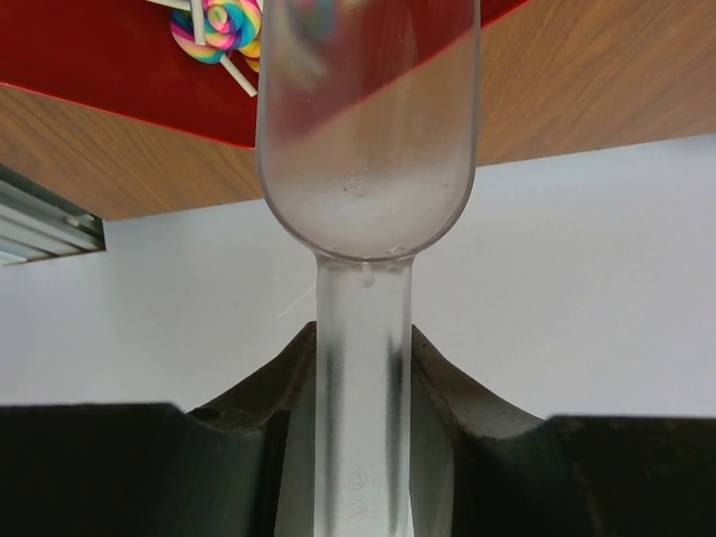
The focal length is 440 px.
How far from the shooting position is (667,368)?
0.488 metres

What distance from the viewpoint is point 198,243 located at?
0.461m

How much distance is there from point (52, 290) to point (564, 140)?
0.523m

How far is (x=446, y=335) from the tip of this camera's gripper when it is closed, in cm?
33.5

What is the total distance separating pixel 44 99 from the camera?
218 millimetres

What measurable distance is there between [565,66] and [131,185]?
316 mm

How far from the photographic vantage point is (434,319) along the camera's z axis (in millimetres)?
471

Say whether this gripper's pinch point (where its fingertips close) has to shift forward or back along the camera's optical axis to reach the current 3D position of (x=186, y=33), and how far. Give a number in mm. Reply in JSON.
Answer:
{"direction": "forward", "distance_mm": 19}

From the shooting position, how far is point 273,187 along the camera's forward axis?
0.100 m

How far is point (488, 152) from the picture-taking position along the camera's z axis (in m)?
0.401

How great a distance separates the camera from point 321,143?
9.7 centimetres

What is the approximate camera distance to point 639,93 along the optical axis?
330 millimetres

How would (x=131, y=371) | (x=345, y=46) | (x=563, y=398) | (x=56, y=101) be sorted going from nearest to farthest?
(x=345, y=46), (x=56, y=101), (x=131, y=371), (x=563, y=398)

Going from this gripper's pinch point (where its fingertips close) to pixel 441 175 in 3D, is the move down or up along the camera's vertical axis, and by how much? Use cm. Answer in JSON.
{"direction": "up", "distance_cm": 4.1}

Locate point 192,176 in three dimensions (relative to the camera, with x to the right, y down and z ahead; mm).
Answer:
(-133, -76, 336)

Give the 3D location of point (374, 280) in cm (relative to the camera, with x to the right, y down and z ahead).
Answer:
(0.2, 0.1, 10.6)

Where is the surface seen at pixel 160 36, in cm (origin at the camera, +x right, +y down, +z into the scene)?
(-8.2, -9.5, 17.3)

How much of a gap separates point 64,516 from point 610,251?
56.2cm

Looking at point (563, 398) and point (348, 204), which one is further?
point (563, 398)

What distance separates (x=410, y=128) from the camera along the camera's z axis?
9.7cm

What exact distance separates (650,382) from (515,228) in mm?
226

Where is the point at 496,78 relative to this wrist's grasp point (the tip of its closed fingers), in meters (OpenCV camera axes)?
(0.083, -0.142, 0.126)

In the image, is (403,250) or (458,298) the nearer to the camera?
(403,250)

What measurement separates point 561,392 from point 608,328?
91mm

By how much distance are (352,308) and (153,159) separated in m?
0.253

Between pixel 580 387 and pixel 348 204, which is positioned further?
pixel 580 387

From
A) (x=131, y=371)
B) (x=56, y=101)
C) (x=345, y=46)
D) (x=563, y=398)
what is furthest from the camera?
(x=563, y=398)
